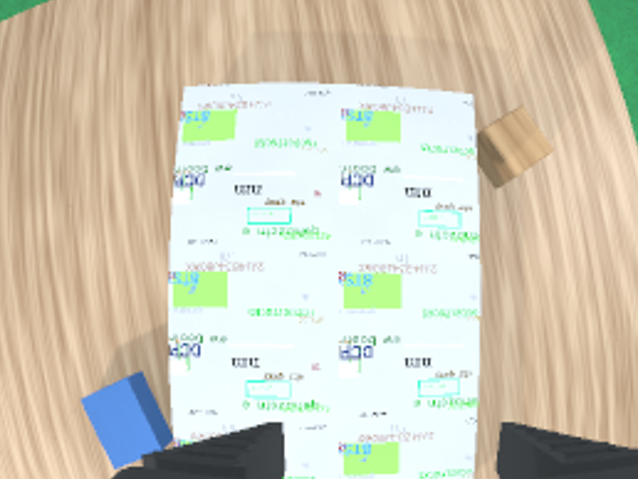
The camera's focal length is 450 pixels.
Before approaching the book, the arm must first move 0.025 m to the left and 0.047 m up.
Measured from the fingertips in the gripper frame, the spot at (152, 13) lies 0.146 m to the left, 0.218 m up and 0.121 m forward.
The TCP must translate sideways to align with the cube at (510, 146), by 0.068 m to the right.
For the fingers to line up with the block at (127, 420), the hand should shift 0.132 m to the left.
